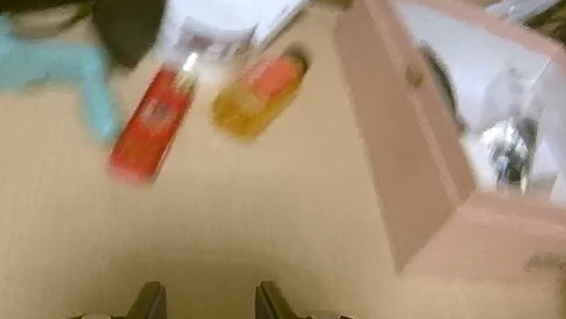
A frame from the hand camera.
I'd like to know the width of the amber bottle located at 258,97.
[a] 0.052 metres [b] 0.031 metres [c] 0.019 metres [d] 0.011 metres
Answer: b
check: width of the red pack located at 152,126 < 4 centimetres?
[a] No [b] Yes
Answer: b
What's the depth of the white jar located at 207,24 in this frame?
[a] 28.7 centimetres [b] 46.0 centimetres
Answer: a
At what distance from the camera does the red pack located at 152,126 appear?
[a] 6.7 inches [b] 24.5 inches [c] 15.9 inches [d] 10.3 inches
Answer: d
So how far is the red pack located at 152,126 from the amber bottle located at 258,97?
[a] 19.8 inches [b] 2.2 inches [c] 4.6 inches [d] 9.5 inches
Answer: b
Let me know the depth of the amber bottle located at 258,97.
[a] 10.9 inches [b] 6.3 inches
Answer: a
